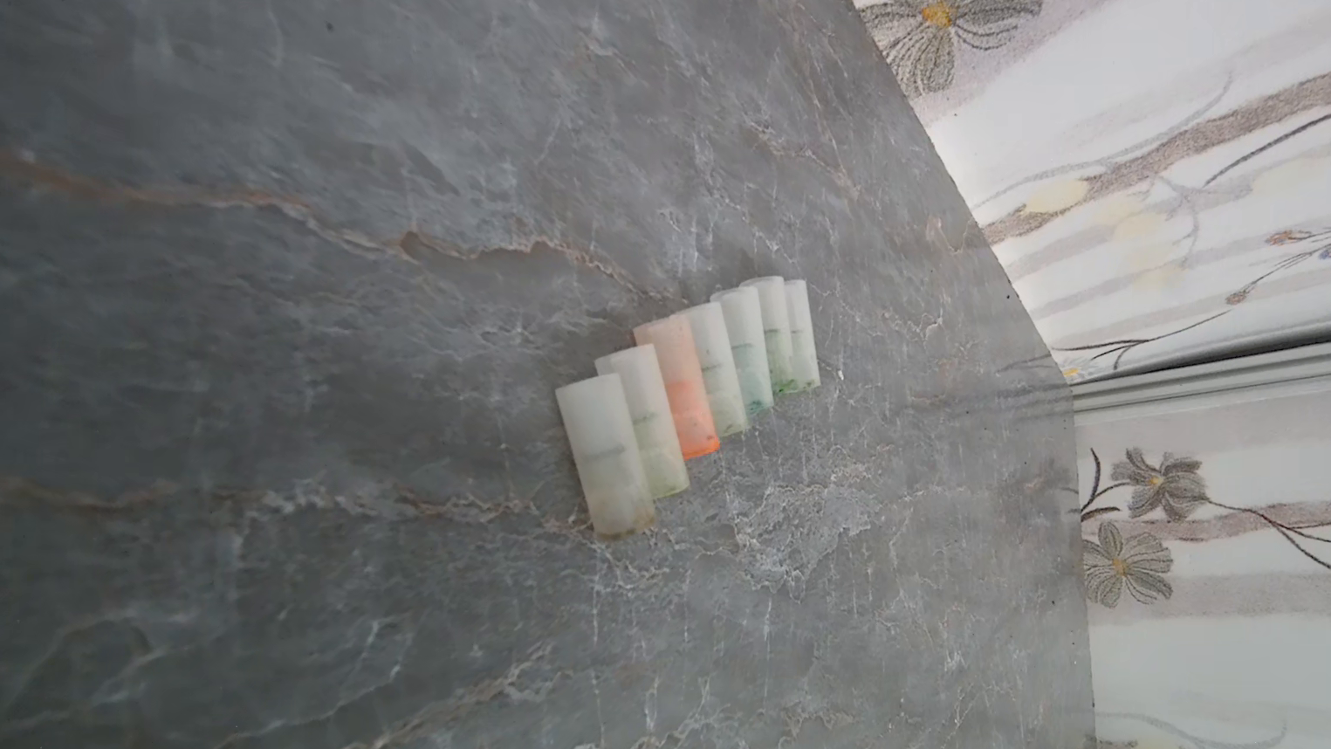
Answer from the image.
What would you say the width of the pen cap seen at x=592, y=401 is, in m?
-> 0.015 m.
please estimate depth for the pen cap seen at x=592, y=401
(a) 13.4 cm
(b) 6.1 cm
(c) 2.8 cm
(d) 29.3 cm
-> a
